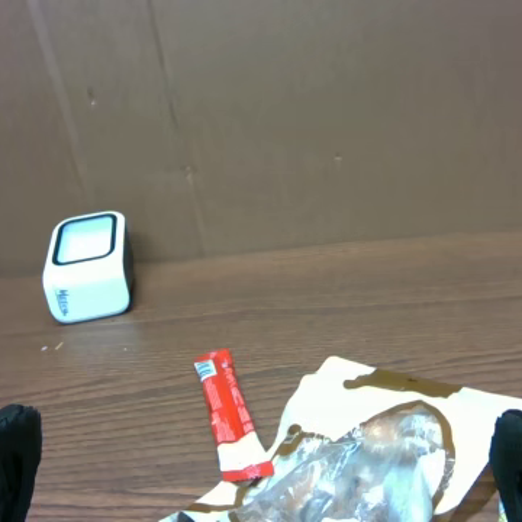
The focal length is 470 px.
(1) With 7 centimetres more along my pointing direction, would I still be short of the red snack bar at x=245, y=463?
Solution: yes
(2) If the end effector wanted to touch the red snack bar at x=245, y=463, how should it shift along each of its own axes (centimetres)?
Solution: 1.6 left, 17.7 down and 15.1 forward
